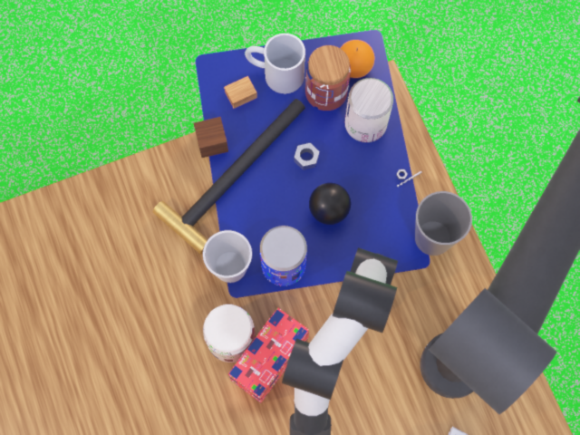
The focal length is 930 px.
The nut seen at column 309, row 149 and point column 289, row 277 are 24 cm apart.
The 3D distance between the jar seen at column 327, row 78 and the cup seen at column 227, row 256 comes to 34 cm.
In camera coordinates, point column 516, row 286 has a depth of 89 cm.
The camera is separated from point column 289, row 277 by 150 cm.
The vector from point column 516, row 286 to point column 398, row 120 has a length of 80 cm.
